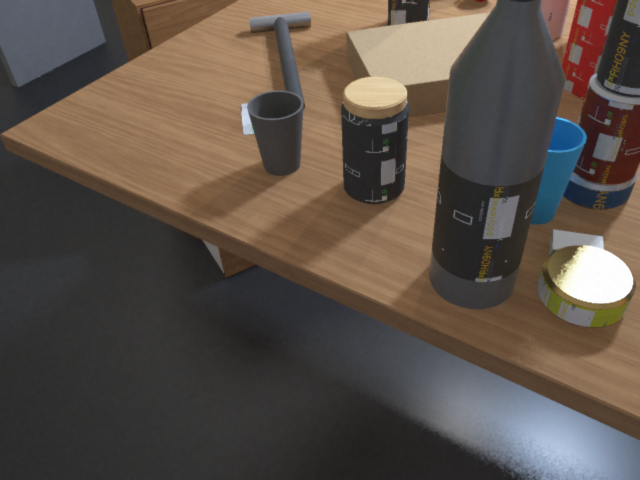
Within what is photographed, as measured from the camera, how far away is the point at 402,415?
146.7 cm

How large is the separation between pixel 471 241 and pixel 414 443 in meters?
0.990

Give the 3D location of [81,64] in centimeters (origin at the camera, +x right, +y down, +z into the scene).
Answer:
(-115.7, -85.2, 294.4)

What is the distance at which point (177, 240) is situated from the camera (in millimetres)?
1972

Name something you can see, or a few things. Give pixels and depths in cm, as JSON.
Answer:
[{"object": "can", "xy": [586, 286], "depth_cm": 57.2}, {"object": "hammer", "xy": [284, 43], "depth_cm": 100.9}]

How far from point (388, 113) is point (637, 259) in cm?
30.6

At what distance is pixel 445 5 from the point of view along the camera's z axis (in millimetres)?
1152

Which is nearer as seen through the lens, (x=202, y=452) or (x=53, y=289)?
(x=202, y=452)

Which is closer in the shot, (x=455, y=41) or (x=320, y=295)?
(x=455, y=41)

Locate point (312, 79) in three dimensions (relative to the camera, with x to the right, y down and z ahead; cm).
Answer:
(-1.2, -25.6, 96.7)

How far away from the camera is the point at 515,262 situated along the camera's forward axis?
57.4cm

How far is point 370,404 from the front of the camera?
1.493m

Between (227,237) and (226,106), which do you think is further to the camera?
(226,106)

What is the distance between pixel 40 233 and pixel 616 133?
1878 millimetres

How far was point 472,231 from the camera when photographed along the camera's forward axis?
0.538 meters

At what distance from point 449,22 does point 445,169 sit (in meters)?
0.540

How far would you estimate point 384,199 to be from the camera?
2.364ft

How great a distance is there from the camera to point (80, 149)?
853 millimetres
